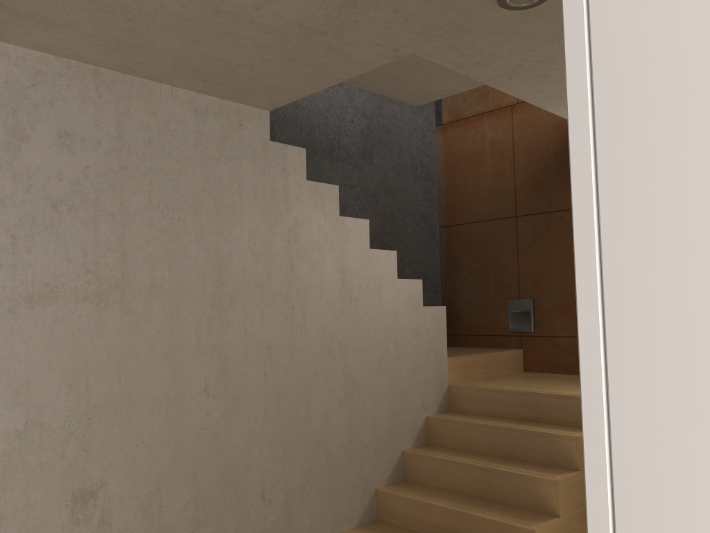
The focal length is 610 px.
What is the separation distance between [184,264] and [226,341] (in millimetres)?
434

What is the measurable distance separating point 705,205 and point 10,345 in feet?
8.19

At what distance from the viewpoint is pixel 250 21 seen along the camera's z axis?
2269 millimetres

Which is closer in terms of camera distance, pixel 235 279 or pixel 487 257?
pixel 235 279

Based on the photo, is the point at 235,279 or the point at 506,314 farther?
the point at 506,314

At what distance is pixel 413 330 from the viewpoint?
4.02 metres

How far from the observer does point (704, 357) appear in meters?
0.42

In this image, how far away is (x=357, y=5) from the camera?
7.11 ft

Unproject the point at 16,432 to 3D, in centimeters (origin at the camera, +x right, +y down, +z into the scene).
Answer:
(-129, 63, 234)

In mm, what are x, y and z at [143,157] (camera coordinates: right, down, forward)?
(-953, -490, 2775)

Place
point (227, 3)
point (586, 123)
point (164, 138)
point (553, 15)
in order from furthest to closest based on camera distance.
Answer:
point (164, 138) → point (553, 15) → point (227, 3) → point (586, 123)

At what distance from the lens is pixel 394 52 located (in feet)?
8.44

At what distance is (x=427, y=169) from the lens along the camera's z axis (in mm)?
5531

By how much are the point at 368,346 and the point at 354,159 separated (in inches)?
69.7

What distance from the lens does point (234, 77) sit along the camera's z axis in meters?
2.81

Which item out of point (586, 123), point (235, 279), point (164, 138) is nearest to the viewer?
point (586, 123)

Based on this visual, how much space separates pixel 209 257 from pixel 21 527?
1342mm

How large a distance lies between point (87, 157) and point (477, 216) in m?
3.48

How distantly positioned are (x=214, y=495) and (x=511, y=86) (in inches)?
95.7

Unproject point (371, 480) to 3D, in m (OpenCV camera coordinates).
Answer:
(0.10, 1.27, 3.66)

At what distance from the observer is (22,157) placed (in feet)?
7.93

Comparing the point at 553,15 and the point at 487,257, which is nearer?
the point at 553,15

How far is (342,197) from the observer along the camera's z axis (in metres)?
4.76
